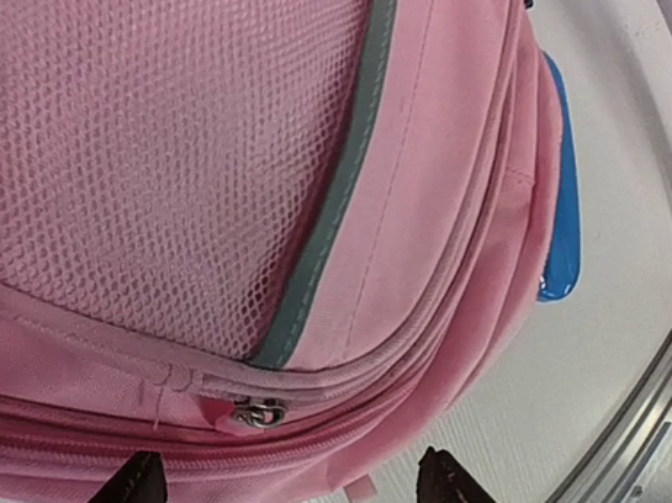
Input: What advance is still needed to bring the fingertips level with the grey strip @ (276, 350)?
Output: About 25 mm.
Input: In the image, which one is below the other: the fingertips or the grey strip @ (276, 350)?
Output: The fingertips.
